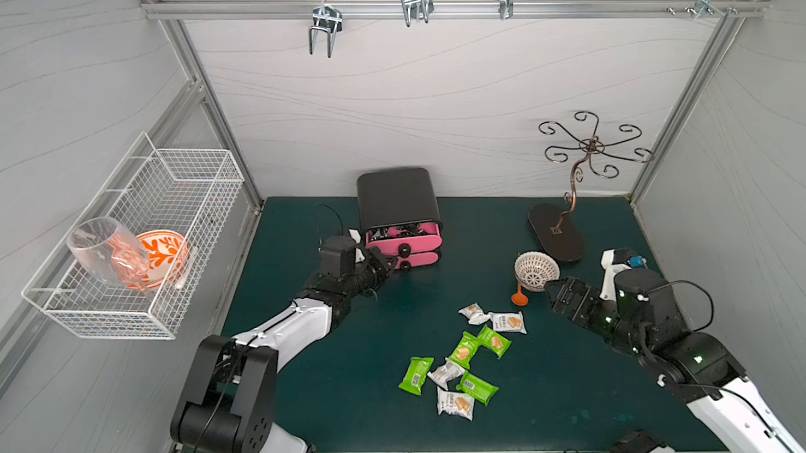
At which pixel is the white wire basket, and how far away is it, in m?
(159, 219), 0.763 m
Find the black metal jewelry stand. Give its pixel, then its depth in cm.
(564, 245), 111.0 cm
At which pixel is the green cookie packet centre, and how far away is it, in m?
(463, 354), 0.907 m
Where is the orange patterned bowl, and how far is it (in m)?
(167, 251), 0.688 m
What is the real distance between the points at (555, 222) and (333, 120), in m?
0.672
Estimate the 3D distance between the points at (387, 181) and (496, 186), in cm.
35.8
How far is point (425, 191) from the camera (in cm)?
105.9
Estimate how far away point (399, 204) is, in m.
1.012
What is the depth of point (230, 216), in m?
0.775
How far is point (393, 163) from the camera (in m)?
1.178
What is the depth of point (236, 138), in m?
1.104
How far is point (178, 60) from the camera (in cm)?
90.2
